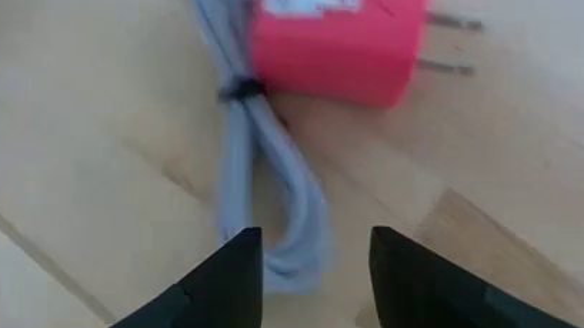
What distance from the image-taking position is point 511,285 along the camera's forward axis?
12.5 cm

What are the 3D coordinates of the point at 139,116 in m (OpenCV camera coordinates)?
(-0.046, -0.014, 0.138)

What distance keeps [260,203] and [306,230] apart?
16 millimetres

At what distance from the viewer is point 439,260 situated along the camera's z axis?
0.087 meters

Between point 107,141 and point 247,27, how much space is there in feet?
0.179

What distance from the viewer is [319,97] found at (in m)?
0.135

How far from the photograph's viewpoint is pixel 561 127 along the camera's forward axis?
0.130 m

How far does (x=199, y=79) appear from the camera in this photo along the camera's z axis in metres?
0.139

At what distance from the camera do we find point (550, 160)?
0.129 m

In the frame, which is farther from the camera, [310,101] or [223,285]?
[310,101]

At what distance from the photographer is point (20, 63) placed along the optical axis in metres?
0.143

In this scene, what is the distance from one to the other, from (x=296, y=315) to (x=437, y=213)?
48 millimetres

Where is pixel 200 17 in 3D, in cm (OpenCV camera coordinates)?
(-2.7, -4.2, 13.4)

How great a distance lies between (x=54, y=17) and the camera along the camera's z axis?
14.5 centimetres

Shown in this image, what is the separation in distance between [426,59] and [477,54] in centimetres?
1.5

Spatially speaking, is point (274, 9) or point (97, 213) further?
point (97, 213)

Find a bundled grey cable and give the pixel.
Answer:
[237, 171]
